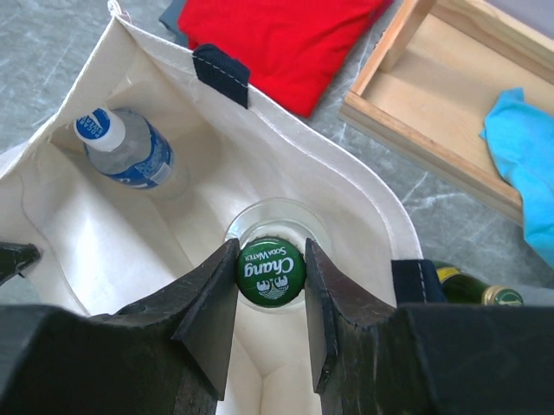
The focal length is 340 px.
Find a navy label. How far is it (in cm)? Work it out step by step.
Pixel: (149, 173)
Opposite edges: (129, 185), (165, 139)
Span in the image = √((165 − 129)² + (185 − 139)²) = 58 px
Real span ≈ 5.5 cm
Distance from the camera = focal length × real span ÷ span in the image = 340 × 5.5 ÷ 58 = 32.2 cm
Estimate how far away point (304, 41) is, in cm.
44.1
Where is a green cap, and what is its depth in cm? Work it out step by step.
Pixel: (272, 268)
Opposite edges: (237, 272), (305, 272)
Span in the image = 305 − 237 = 68 px
Real span ≈ 2.2 cm
Distance from the camera = focal length × real span ÷ span in the image = 340 × 2.2 ÷ 68 = 11.0 cm
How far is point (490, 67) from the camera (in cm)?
50.3
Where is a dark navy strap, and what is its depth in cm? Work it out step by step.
Pixel: (416, 281)
Opposite edges: (393, 282), (438, 280)
Span in the image = √((438 − 393)² + (282 − 280)²) = 45 px
Real span ≈ 2.9 cm
Distance from the camera = focal length × real span ÷ span in the image = 340 × 2.9 ÷ 45 = 21.9 cm
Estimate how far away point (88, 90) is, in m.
0.220
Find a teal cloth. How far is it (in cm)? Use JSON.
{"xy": [518, 133], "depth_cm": 46.6}
